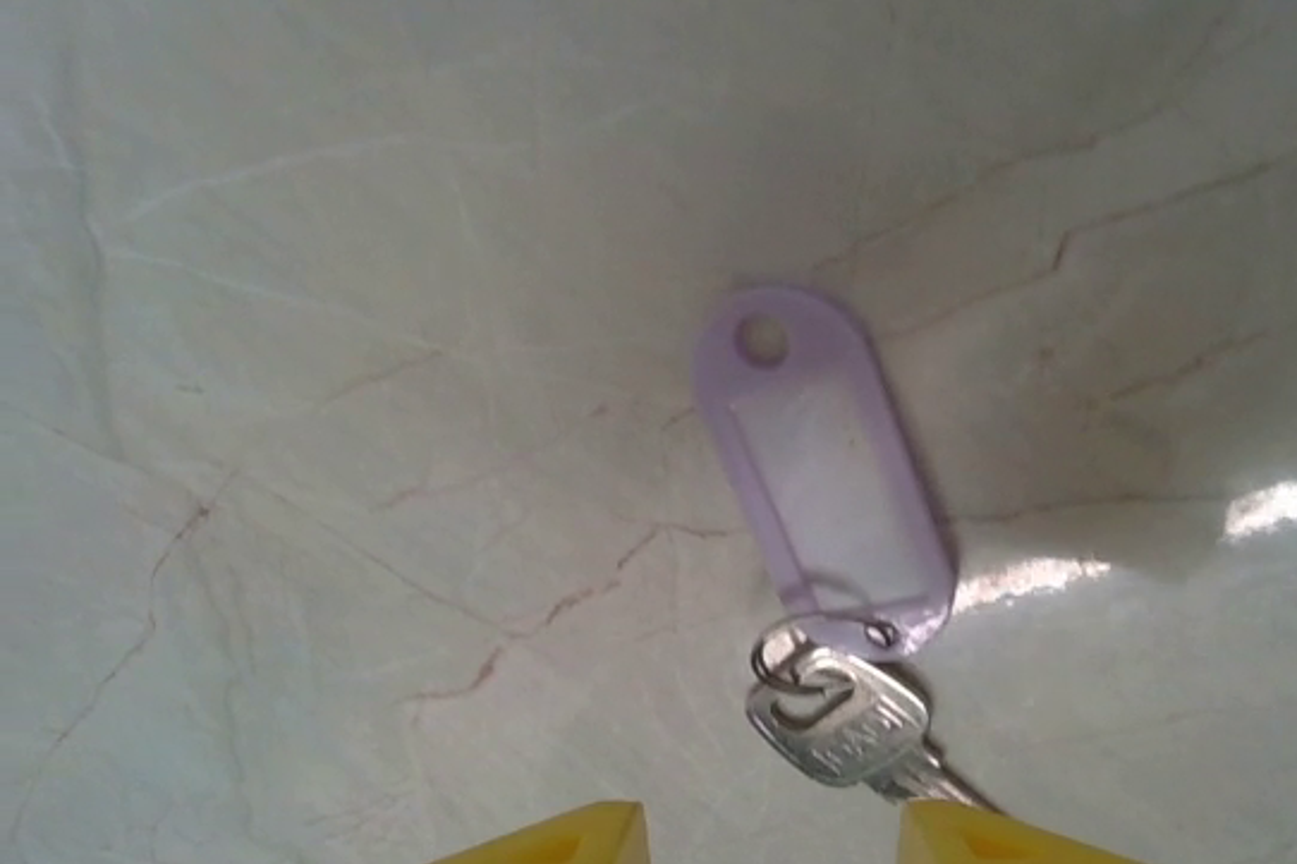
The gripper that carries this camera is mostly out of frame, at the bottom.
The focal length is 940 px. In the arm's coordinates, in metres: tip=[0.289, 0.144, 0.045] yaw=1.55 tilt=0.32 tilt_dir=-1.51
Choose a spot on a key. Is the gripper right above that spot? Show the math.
Key: pixel (857, 731)
Where the gripper would land: (852, 644)
Offset right in the image ~ 0.001 m
Offset up in the image ~ -0.016 m
Image right, in the arm's axes = (cos(yaw), sin(yaw)) = (cos(1.55), sin(1.55)) = (0.021, 1.000)
Image up, in the arm's axes = (-sin(yaw), cos(yaw)) = (-1.000, 0.021)
Move = offset right * image right + offset up * image up = 0.001 * (0.021, 1.000) + (-0.016) * (-1.000, 0.021) = (0.016, 0.001) m
New position = tip + move = (0.289, 0.144) + (0.016, 0.001) = (0.305, 0.145) m
Length of the move = sqrt(0.016**2 + 0.001**2) = 0.016 m
Lined up (within 0.02 m)? 0.016 < 0.02, so yes
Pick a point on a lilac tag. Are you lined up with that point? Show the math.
Lilac tag: pixel (795, 405)
Where the gripper would land: (852, 644)
Offset right in the image ~ -0.008 m
Offset up in the image ~ 0.033 m
Image right, in the arm's axes = (cos(yaw), sin(yaw)) = (cos(1.55), sin(1.55)) = (0.021, 1.000)
Image up, in the arm's axes = (-sin(yaw), cos(yaw)) = (-1.000, 0.021)
Move = offset right * image right + offset up * image up = -0.008 * (0.021, 1.000) + 0.033 * (-1.000, 0.021) = (-0.033, -0.007) m
New position = tip + move = (0.289, 0.144) + (-0.033, -0.007) = (0.256, 0.137) m
Length of the move = sqrt((-0.033)**2 + (-0.007)**2) = 0.034 m
Lined up (within 0.02 m)? 0.034 >= 0.02, so no
